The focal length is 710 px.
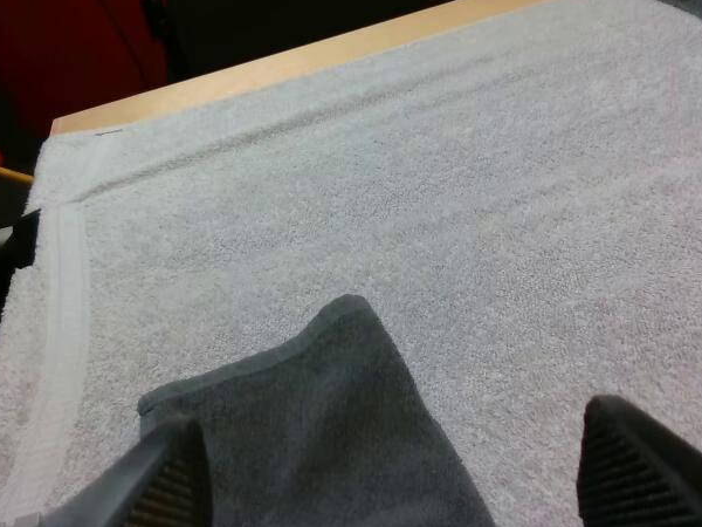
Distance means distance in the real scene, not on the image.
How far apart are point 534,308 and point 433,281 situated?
6.3 cm

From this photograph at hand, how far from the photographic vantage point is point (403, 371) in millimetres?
329

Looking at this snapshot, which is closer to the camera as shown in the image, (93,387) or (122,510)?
(122,510)

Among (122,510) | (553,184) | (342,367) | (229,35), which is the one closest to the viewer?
(122,510)

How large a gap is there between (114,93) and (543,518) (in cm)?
108.5

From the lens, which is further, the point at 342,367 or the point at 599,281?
the point at 599,281

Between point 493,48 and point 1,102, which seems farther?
point 1,102

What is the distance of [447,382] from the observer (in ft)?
1.22

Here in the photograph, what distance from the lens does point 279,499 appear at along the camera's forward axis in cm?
30.4

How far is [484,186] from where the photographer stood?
0.48 m

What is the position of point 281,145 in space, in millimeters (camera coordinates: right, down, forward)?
(-55, -93, 568)

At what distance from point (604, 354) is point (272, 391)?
0.556 ft

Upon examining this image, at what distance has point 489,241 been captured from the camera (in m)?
0.44

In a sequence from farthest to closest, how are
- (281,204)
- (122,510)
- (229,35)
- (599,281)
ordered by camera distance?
(229,35)
(281,204)
(599,281)
(122,510)

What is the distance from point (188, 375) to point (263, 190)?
168 millimetres

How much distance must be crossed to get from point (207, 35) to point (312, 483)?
0.95m

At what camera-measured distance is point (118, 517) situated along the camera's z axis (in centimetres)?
7.5

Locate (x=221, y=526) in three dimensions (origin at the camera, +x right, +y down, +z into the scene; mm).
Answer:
(-54, 111, 300)

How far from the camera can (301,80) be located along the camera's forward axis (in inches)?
24.90

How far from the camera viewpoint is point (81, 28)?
1.12 metres

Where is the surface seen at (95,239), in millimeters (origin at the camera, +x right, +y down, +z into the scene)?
(-189, -18, 533)

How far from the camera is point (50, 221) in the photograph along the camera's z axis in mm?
564

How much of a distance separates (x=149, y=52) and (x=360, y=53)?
24.22 inches
